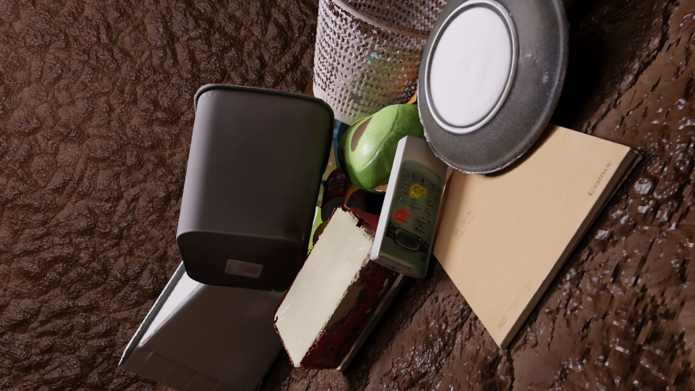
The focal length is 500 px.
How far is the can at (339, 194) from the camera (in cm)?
74.1
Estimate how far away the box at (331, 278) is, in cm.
52.6
